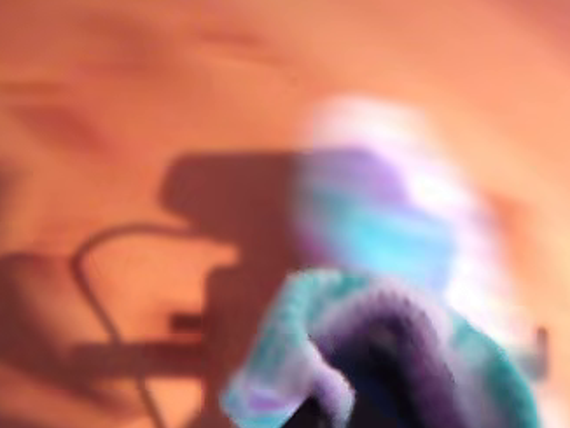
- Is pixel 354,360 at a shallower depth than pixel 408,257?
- yes
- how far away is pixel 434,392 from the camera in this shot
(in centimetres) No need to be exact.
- 13cm
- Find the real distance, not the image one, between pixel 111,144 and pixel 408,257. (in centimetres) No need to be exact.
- 15cm
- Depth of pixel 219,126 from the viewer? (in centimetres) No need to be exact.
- 37cm
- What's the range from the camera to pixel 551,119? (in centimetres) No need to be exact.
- 36cm
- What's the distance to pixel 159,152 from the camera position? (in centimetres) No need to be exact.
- 37cm
